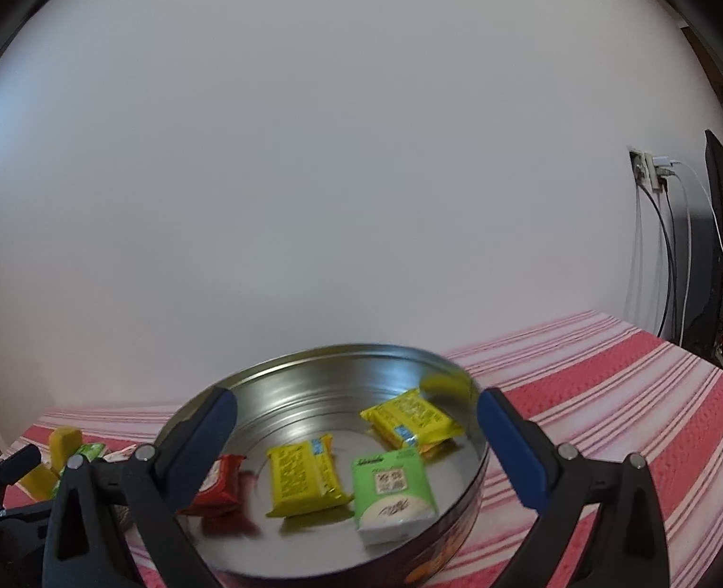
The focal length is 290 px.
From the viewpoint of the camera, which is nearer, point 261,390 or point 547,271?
point 261,390

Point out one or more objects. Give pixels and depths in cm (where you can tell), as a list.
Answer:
- dark monitor (714,251)
- round metal tin (316,377): 30.4 cm
- green tissue pack (394,492): 15.8 cm
- red packet (218,488): 17.4 cm

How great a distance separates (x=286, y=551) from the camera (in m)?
0.139

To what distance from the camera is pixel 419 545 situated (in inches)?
3.62

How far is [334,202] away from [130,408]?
0.470 meters

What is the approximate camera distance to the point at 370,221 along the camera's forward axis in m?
0.336

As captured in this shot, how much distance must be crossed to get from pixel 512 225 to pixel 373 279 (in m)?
0.209

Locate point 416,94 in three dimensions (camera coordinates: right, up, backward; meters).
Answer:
(0.070, 0.253, -0.301)

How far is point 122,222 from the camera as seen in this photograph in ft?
0.985

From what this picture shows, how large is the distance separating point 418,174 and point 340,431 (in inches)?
11.94

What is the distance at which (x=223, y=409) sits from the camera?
0.090 metres

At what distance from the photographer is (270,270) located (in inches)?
13.30

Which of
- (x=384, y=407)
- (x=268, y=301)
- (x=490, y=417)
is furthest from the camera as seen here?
(x=268, y=301)

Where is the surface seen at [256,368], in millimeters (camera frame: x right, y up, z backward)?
(-113, -80, -291)

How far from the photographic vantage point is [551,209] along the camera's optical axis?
0.356 m

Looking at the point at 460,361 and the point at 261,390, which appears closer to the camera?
the point at 261,390

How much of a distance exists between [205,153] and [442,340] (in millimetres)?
396

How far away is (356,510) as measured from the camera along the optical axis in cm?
15.1
